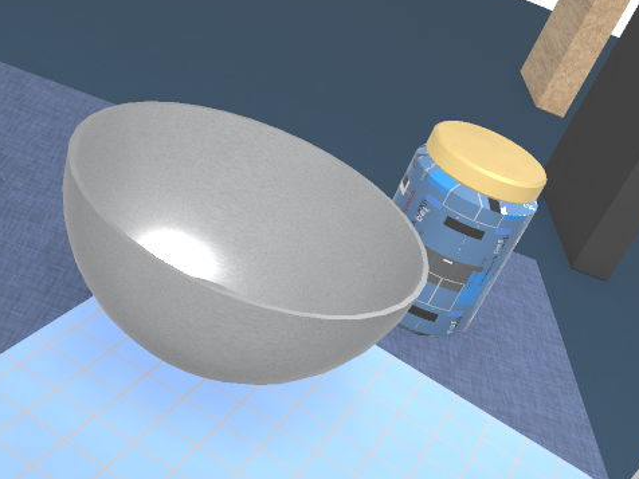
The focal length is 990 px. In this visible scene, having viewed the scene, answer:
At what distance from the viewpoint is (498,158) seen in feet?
1.982

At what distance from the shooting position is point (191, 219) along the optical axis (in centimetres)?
59.8

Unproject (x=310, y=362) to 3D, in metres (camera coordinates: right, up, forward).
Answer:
(-0.004, -0.058, 0.468)

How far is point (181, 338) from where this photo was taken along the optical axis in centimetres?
45.1

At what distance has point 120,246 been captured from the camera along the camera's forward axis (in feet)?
1.436

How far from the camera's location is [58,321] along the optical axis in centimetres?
50.7

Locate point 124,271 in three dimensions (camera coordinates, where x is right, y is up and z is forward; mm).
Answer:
(-88, -15, 442)

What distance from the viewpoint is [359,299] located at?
56.7cm

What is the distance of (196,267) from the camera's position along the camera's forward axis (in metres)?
0.589

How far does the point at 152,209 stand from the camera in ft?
1.913
